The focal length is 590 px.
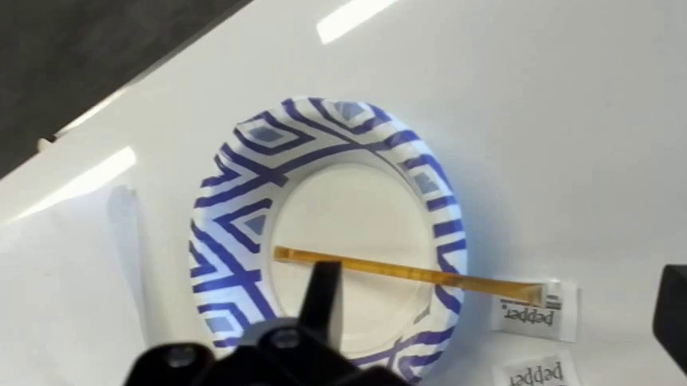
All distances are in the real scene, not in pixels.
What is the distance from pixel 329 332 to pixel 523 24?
0.189 metres

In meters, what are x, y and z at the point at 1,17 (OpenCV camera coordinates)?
(-1.037, -0.533, 1.902)

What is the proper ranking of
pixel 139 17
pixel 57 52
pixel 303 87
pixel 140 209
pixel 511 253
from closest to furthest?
pixel 511 253 → pixel 303 87 → pixel 140 209 → pixel 139 17 → pixel 57 52

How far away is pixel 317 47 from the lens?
0.316 meters

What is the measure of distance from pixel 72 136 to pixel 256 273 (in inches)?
7.36

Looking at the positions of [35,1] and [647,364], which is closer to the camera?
[647,364]

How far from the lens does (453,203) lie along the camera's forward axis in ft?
0.793

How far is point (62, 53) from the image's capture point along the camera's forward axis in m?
1.759

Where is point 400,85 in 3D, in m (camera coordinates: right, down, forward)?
(0.028, -0.053, 0.290)

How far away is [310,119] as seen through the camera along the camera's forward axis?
27.9 cm

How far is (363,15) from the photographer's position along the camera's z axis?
303mm

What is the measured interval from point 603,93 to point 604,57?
1.5cm

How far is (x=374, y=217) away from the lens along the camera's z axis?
0.955 ft

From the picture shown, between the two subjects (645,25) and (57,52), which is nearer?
(645,25)

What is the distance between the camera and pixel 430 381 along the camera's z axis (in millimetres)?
277

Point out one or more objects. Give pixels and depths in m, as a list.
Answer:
- straw (383,266): 0.284 m
- bowl (350,204): 0.299 m

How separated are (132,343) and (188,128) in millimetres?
138

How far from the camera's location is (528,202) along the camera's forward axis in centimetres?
25.6
